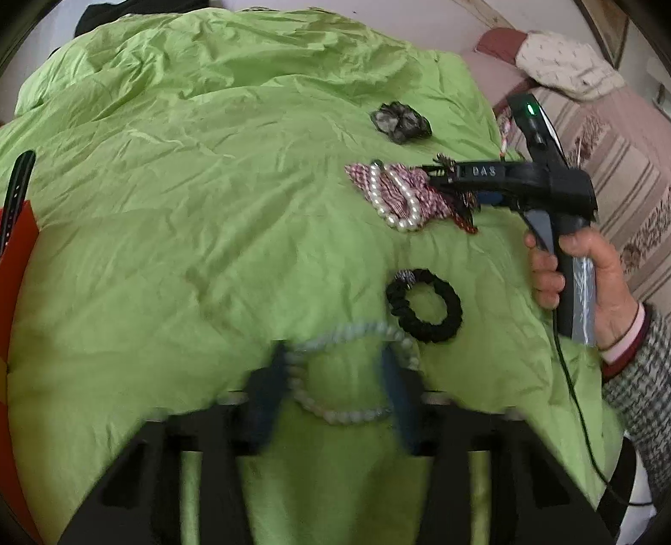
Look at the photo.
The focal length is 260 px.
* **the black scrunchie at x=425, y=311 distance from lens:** 6 in
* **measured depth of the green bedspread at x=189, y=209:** 6 in
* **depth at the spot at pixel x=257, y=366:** 4 in
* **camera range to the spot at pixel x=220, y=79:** 12 in
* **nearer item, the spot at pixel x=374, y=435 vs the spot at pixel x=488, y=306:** the spot at pixel x=374, y=435
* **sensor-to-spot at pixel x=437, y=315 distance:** 6 in
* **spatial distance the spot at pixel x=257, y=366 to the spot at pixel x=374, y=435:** 2 in
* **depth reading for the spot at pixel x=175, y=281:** 5 in
